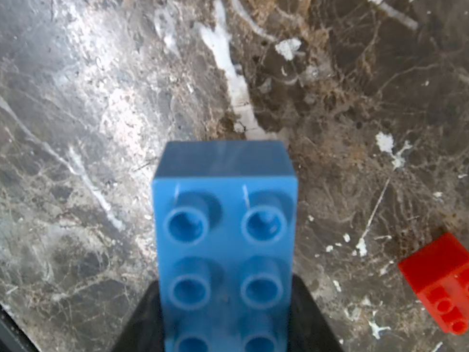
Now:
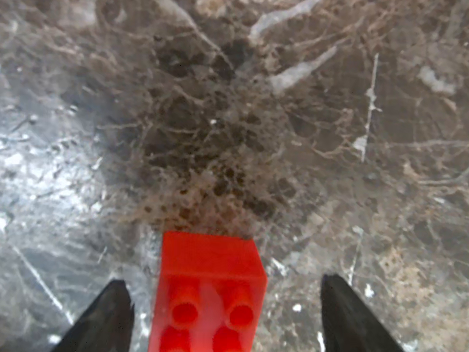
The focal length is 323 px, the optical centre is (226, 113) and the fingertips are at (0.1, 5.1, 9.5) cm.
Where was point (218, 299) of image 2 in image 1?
[456, 283]
